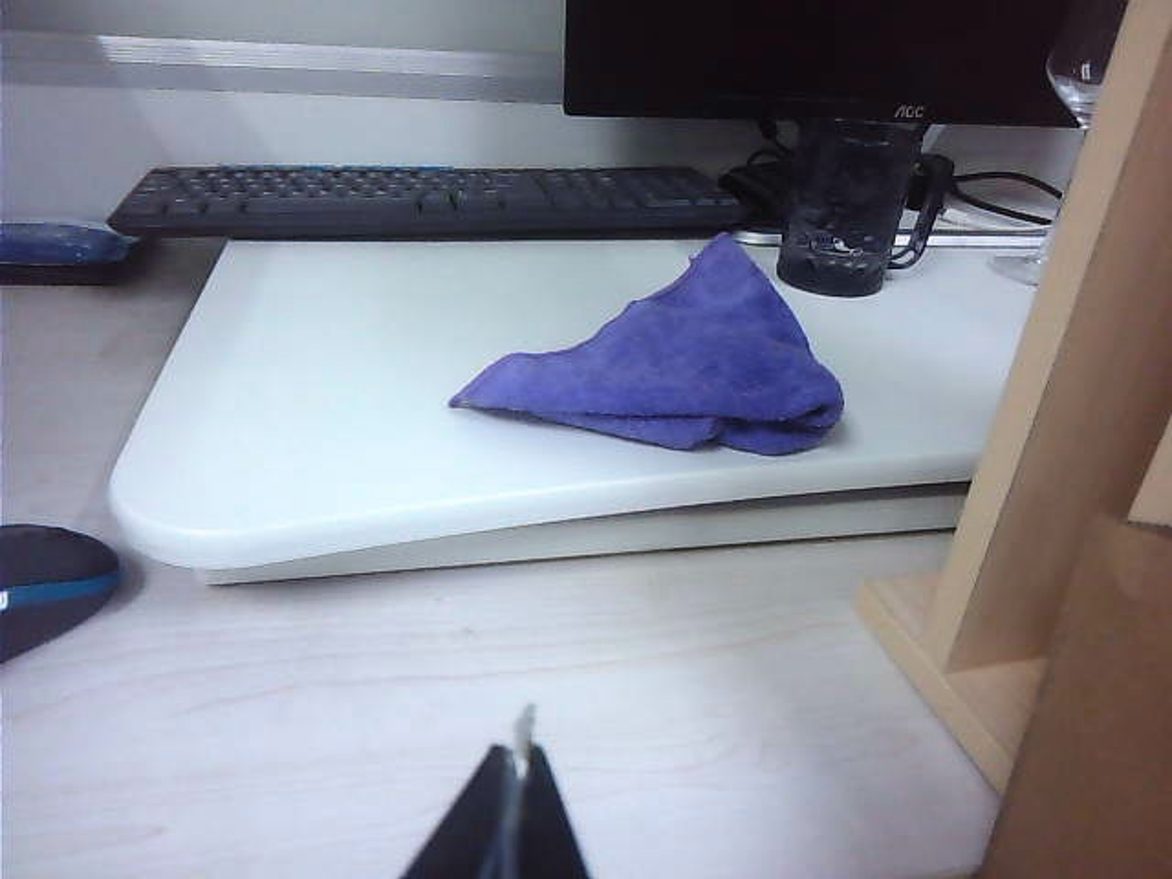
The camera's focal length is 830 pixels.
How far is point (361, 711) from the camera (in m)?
0.295
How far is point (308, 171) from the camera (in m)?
0.649
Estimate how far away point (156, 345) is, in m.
0.530
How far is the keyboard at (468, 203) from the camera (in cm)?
58.0
